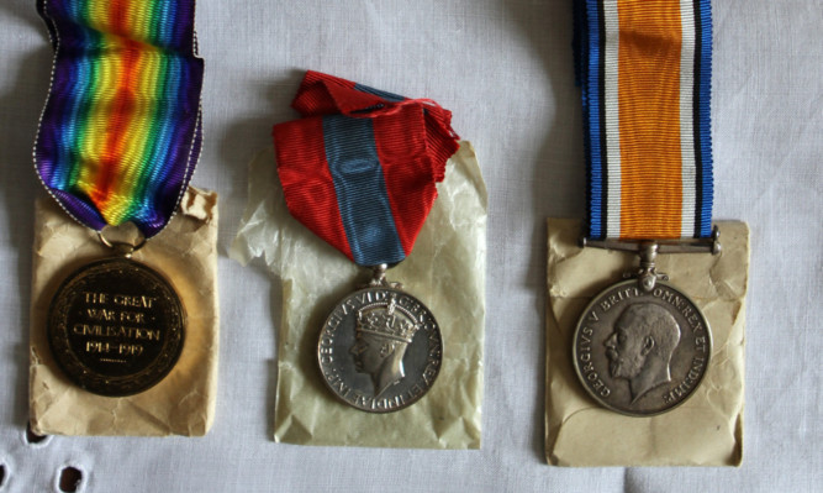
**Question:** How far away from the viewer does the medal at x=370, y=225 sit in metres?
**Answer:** 0.285

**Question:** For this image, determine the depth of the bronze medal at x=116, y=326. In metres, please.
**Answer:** 0.286

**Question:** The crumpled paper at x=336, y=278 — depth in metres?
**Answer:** 0.290

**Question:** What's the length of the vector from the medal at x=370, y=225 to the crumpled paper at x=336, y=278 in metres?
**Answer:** 0.018

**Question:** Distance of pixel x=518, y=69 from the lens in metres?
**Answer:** 0.290

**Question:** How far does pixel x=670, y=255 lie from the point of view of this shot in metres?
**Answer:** 0.290

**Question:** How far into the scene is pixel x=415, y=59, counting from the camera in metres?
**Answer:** 0.289

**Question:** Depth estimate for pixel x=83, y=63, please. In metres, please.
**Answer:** 0.283

